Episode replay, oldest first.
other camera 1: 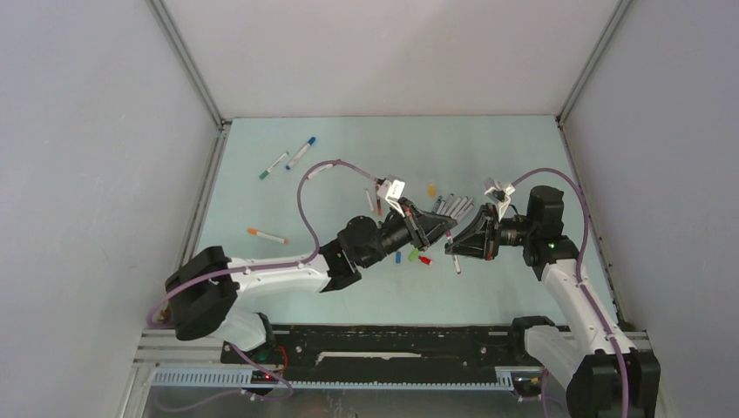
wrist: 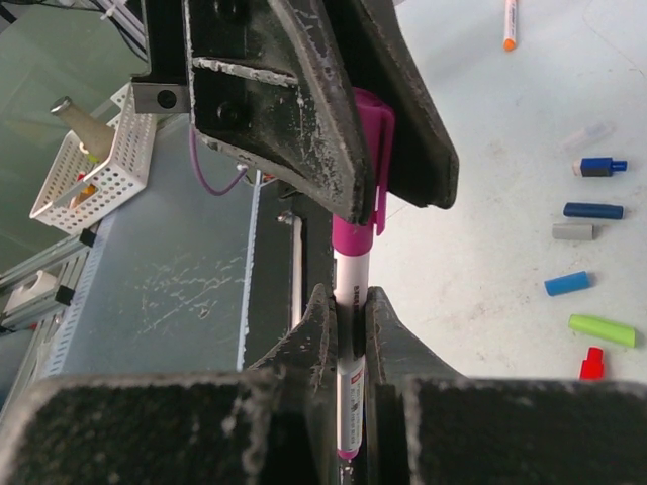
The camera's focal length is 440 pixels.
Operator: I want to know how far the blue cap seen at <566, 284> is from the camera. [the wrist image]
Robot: 312 millimeters
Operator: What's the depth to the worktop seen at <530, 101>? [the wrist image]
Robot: 435 millimeters
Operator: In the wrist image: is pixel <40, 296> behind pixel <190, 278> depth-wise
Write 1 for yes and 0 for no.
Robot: 1
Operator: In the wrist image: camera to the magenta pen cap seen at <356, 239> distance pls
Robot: 111 millimeters
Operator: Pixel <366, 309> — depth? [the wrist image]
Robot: 121 millimeters
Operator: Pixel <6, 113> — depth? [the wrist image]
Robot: 1253 millimeters
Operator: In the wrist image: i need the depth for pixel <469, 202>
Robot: 410 millimeters
